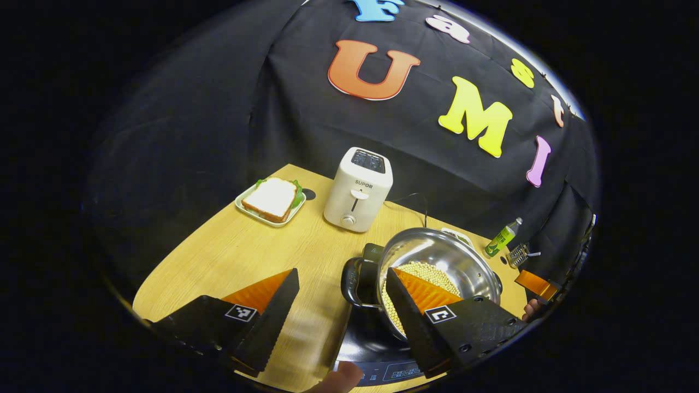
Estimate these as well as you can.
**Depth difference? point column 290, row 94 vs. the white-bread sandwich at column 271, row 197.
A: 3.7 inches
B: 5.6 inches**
B

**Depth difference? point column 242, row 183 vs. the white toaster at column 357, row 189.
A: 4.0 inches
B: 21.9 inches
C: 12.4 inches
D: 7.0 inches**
C

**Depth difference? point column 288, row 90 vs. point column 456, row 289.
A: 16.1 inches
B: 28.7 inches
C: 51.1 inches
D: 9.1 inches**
D

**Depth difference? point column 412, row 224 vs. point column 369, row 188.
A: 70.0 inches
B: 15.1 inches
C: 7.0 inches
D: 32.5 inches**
C

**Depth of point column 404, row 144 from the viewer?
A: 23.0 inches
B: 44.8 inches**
A

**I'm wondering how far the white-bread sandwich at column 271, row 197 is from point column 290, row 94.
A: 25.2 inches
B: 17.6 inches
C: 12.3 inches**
B

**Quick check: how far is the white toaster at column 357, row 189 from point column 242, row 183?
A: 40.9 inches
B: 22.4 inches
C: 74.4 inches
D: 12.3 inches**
B

